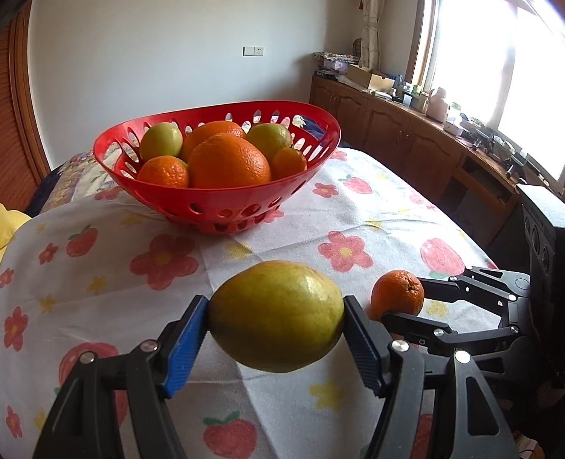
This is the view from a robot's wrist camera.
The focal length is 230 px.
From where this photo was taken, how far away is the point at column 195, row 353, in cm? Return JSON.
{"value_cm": 8.8}
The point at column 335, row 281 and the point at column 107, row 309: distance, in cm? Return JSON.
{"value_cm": 20.6}
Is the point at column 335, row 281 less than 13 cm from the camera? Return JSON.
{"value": false}
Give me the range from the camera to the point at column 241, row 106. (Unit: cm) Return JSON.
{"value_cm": 29.7}
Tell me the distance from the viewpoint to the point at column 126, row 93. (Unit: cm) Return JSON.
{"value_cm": 129.8}
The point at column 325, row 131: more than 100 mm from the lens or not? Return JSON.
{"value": true}
